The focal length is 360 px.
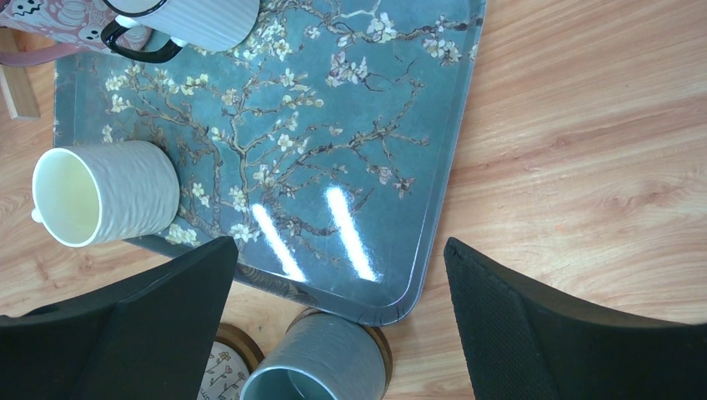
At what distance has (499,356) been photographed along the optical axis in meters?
0.096

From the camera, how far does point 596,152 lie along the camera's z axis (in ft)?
0.848

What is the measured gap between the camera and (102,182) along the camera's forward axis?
30.2cm

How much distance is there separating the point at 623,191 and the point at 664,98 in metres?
0.067

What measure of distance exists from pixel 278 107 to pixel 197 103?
9.3 centimetres

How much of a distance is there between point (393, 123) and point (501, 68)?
91 millimetres

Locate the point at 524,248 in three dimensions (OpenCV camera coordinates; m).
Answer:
(0.138, 0.040, 0.282)

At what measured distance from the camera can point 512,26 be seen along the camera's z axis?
26.7 centimetres

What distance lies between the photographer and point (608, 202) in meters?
0.260

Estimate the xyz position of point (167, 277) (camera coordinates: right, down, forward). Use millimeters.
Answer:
(-49, 21, 95)

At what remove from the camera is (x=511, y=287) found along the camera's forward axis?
0.092 meters

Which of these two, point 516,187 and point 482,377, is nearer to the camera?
point 482,377

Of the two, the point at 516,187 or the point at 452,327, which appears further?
the point at 452,327

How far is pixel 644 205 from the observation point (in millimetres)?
252

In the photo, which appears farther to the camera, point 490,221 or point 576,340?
point 490,221

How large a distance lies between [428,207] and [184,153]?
0.254m

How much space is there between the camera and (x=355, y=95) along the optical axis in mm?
306

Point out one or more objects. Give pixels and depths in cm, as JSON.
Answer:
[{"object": "blue-grey floral tray", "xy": [333, 125], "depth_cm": 31.5}, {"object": "grey cup", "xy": [321, 367], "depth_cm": 25.8}, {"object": "cream cup", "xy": [100, 204], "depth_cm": 30.0}]
